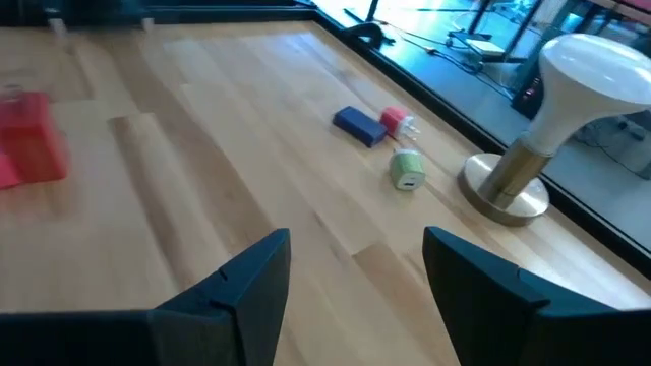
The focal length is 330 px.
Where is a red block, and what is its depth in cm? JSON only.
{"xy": [31, 137], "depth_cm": 24.0}
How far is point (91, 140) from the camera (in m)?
0.31
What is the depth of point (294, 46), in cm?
55.5
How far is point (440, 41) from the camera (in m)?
3.33
